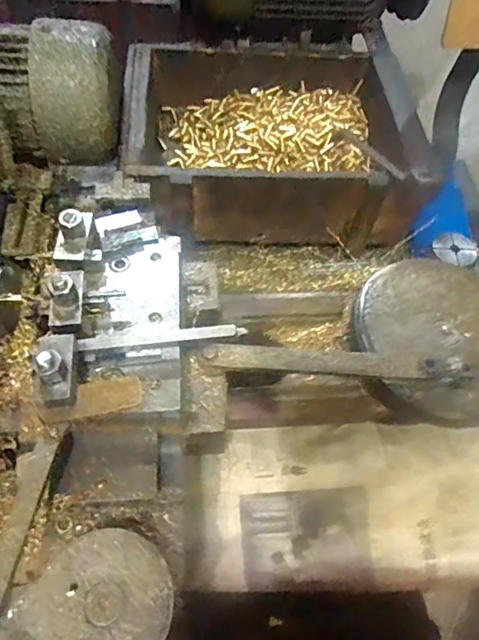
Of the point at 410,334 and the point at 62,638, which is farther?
the point at 410,334

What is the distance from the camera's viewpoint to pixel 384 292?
0.552 meters

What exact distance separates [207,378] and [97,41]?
43.3 centimetres

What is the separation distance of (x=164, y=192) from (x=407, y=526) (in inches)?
19.00

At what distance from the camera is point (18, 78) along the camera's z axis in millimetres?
590

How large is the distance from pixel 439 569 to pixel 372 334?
0.254m

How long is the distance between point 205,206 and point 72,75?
8.65 inches

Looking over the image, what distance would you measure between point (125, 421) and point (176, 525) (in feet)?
0.310

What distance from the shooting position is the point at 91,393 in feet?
1.288

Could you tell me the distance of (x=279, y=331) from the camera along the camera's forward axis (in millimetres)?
570

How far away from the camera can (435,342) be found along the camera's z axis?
0.521 meters

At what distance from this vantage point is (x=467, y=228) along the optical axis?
78.2 centimetres

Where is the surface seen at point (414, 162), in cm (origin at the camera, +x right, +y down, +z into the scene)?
(24.8, -22.2, 72.1)

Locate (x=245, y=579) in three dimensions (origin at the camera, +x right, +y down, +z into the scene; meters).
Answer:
(0.006, 0.263, 0.516)

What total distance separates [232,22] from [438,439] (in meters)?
0.677

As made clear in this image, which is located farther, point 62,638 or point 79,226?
point 79,226

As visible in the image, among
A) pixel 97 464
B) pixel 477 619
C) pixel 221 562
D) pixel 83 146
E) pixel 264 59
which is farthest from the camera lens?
pixel 477 619

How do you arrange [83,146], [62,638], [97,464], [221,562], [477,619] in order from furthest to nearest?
[477,619]
[83,146]
[221,562]
[97,464]
[62,638]

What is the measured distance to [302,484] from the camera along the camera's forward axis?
1.771ft

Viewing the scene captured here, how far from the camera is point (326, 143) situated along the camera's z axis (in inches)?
30.31

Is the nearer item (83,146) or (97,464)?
(97,464)

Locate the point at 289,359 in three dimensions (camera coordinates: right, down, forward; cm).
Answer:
(4.8, 3.8, 49.1)

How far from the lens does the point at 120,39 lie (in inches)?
32.35
